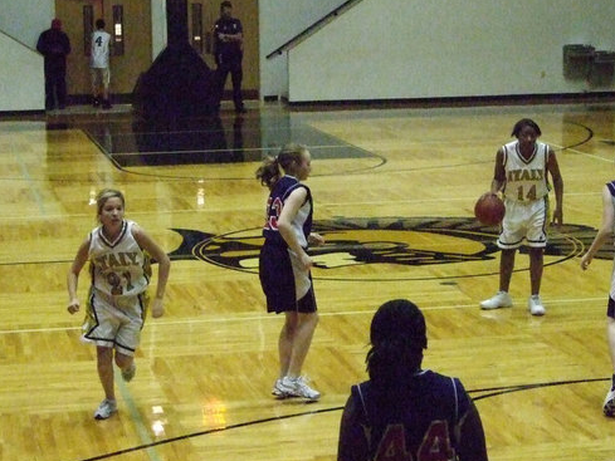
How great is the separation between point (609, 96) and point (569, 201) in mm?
14866

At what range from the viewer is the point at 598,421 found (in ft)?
27.7

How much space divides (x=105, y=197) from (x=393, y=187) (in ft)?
32.5

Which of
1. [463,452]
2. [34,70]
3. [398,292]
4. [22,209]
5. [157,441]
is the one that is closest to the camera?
[463,452]

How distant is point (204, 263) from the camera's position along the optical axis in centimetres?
1326

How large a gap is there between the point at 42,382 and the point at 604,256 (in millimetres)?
5950

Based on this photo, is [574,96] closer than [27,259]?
No

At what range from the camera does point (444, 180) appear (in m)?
18.7

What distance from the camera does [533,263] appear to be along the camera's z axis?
1115 cm

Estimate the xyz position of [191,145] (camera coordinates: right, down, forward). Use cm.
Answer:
(-181, -134, 2274)

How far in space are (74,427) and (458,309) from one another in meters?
3.87

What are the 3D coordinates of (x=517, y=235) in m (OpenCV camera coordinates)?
(1.61, 0.04, 11.18)

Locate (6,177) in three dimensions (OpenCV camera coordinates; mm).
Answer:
(-4006, -704, 19335)

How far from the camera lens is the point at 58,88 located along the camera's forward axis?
2921cm

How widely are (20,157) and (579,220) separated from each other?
9.45 meters

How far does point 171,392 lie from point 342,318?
2.29 m

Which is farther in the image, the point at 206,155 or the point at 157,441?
the point at 206,155

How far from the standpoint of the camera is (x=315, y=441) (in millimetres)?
8143

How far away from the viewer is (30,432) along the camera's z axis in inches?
331

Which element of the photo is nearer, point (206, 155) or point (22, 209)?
point (22, 209)

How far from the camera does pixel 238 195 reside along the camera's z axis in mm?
17425

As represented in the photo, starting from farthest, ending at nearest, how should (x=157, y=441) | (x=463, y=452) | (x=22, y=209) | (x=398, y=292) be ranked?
1. (x=22, y=209)
2. (x=398, y=292)
3. (x=157, y=441)
4. (x=463, y=452)

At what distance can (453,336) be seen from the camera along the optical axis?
10.5 meters
